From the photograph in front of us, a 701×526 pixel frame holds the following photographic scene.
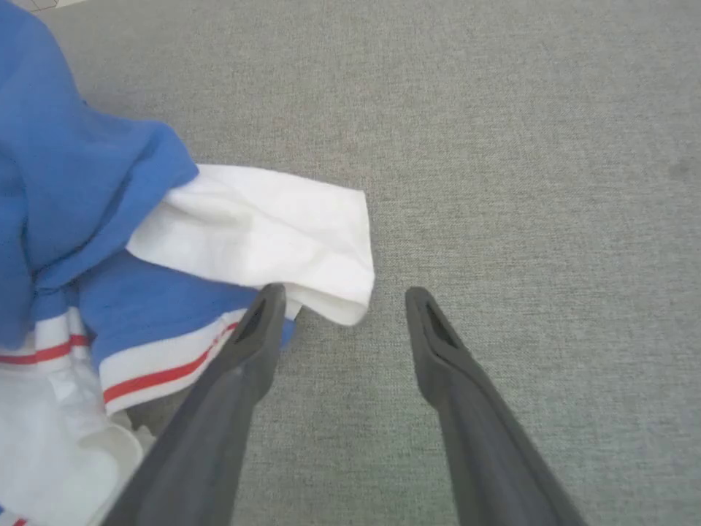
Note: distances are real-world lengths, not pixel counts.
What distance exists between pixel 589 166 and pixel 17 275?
0.745 feet

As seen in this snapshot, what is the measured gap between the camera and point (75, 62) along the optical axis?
0.769 feet

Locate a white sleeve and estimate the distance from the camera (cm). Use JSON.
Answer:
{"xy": [273, 234], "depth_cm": 12.3}

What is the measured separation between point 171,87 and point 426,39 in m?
0.152

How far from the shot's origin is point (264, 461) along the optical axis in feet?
0.432

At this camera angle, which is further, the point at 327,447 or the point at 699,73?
the point at 699,73

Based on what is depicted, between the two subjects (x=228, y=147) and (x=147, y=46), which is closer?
(x=228, y=147)

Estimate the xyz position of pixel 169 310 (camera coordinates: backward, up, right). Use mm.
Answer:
(-127, -17, -65)

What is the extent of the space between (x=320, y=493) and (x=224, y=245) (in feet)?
0.307

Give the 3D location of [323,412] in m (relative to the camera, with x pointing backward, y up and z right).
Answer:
(-0.136, -0.056, -0.010)

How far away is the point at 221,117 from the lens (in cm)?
19.4

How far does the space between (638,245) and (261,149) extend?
17.4cm

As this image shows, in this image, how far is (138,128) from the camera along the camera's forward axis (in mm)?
123

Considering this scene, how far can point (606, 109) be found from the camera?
179 millimetres

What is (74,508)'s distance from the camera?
0.113 m

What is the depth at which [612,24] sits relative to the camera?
0.667ft

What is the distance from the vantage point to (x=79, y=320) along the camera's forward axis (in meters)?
0.129

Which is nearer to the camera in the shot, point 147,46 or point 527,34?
point 527,34
